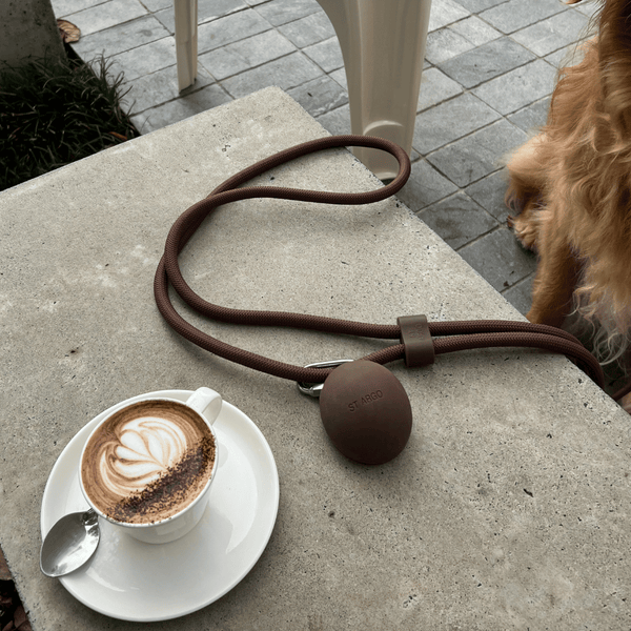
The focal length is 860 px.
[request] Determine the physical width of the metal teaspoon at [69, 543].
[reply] 2.9 centimeters
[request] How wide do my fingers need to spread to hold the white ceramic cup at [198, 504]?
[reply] 9.5 centimeters
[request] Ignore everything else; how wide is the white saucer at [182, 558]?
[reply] 14.4 centimeters
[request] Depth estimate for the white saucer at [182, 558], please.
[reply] 51.9 centimeters
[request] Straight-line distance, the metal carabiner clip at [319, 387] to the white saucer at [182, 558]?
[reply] 15.2 centimeters
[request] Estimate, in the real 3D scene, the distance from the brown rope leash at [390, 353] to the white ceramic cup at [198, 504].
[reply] 18.3 centimeters
